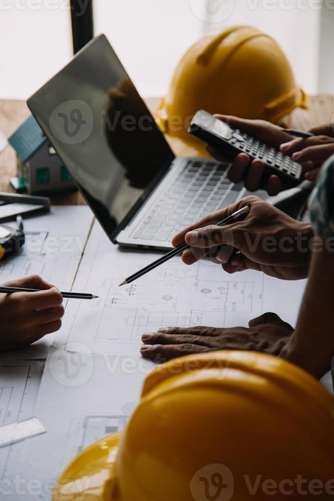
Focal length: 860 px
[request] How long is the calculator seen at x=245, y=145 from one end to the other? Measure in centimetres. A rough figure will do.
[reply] approx. 18 centimetres
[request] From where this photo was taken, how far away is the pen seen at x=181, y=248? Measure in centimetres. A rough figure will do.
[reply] approx. 103 centimetres
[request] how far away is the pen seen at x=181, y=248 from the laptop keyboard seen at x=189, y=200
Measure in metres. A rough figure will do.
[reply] approx. 0.18 metres
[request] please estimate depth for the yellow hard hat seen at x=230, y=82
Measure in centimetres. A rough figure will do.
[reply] approx. 132 centimetres
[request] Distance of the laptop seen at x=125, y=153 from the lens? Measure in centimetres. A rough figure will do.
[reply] approx. 119 centimetres
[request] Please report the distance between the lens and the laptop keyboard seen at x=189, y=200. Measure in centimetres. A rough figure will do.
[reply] approx. 120 centimetres
